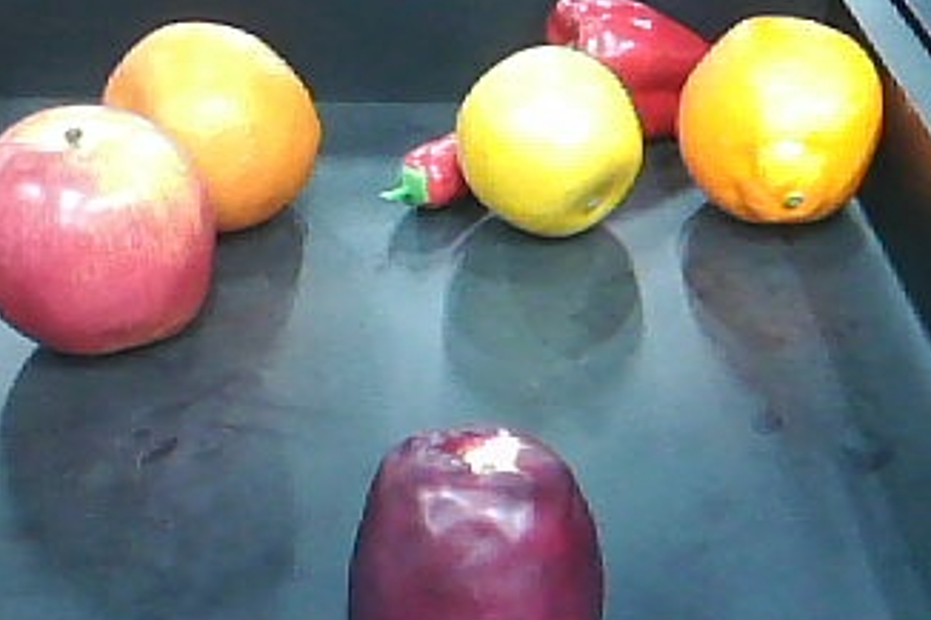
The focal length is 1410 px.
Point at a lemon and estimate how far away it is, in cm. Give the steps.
Location: (549, 138)
Endpoints: (484, 75), (615, 207)
Size in pixels = sqrt((615 - 484)^2 + (207 - 75)^2) = 186 px
Physical size ≈ 8.4 cm
Distance = focal length * physical size / size in pixels = 1410 * 8.4 / 186 = 63.7 cm
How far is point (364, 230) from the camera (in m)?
0.679
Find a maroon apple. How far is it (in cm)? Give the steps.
Location: (475, 572)
Endpoints: (349, 578), (604, 578)
Size in pixels = 604 - 349 = 255 px
Physical size ≈ 7.2 cm
Distance = focal length * physical size / size in pixels = 1410 * 7.2 / 255 = 39.8 cm
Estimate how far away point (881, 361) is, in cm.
59.5
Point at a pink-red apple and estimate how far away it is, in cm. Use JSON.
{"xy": [87, 230], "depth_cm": 52.9}
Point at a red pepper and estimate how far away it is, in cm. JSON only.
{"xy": [629, 44], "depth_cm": 72.4}
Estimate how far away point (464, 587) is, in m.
0.378
